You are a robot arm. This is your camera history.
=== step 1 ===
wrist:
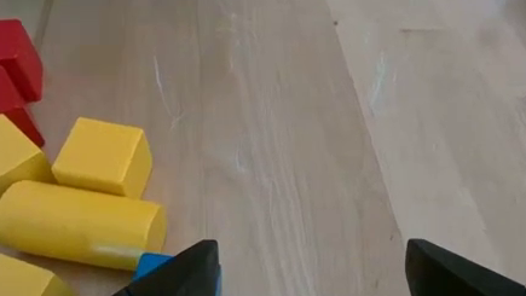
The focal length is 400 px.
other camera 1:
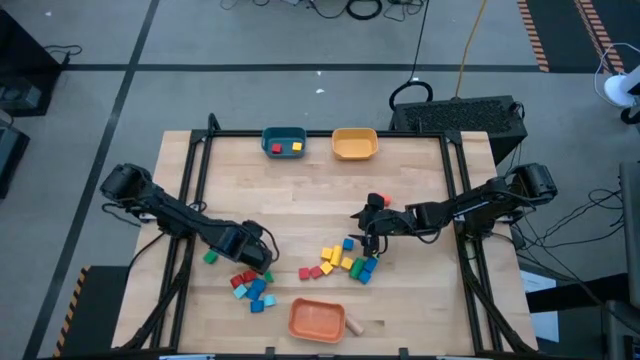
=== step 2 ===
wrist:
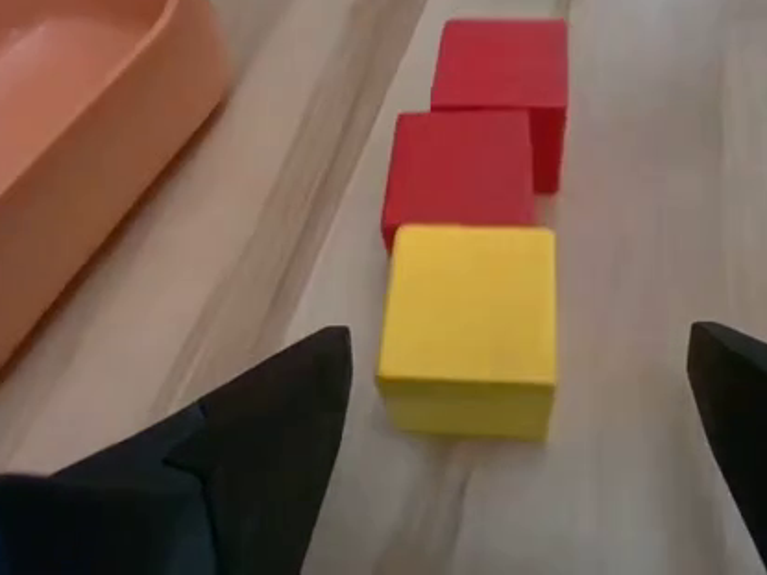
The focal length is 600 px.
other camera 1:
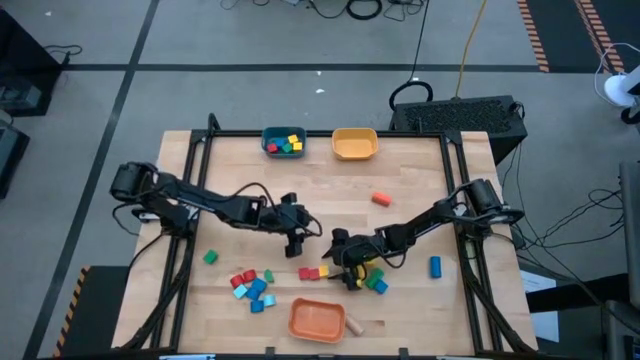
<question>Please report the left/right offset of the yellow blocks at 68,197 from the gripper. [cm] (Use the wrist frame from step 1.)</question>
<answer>left 9.4cm</answer>
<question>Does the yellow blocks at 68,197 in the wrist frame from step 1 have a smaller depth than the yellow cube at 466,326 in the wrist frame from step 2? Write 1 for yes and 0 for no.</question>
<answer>0</answer>
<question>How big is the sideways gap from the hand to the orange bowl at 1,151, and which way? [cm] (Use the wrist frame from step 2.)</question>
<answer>left 14.3cm</answer>
